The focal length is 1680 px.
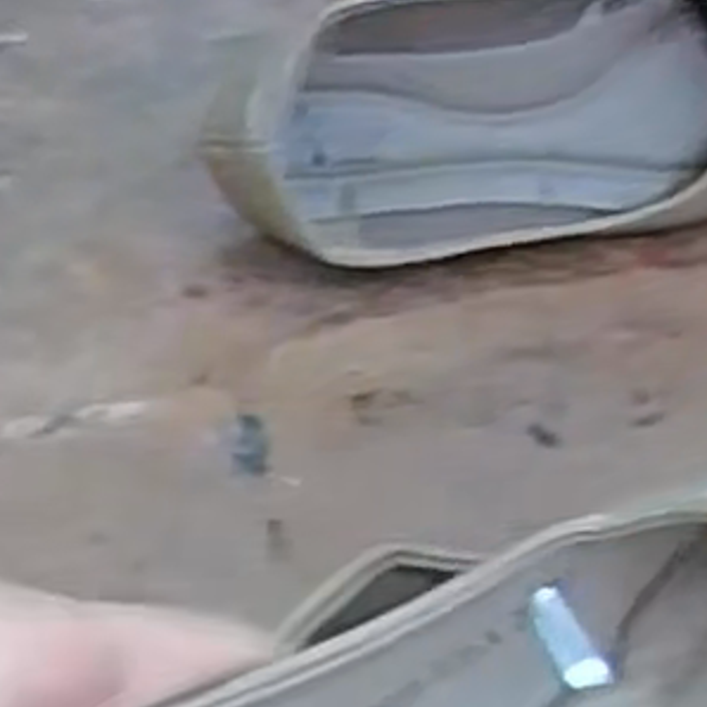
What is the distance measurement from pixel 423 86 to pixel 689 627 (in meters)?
0.29

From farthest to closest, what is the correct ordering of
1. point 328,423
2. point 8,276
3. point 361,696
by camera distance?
point 8,276
point 328,423
point 361,696

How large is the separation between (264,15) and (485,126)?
5.53 inches

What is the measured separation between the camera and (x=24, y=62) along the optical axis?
634 mm

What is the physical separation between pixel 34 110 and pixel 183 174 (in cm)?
7.9

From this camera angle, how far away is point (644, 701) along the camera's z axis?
0.933ft

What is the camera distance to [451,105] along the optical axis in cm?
54.5

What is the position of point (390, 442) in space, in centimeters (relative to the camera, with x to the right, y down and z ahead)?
(1.1, 2.5, 48.1)

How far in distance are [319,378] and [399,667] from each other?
22.2cm

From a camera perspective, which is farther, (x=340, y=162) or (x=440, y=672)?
(x=340, y=162)

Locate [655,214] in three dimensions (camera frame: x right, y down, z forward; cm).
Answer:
(9.8, -4.5, 54.0)

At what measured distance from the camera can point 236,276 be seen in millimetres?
530

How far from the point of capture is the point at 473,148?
0.55 meters

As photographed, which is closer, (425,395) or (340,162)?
(425,395)

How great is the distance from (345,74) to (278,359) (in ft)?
0.33

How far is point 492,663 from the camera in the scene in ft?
0.94

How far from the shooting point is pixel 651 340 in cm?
51.0

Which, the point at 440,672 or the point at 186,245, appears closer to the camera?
the point at 440,672

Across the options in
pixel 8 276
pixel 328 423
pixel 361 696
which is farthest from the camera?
pixel 8 276

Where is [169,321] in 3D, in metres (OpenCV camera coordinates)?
(-0.056, -0.010, 0.519)

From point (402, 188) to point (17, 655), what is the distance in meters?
0.32

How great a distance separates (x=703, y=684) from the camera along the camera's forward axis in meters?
0.28

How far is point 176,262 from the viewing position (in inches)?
21.17
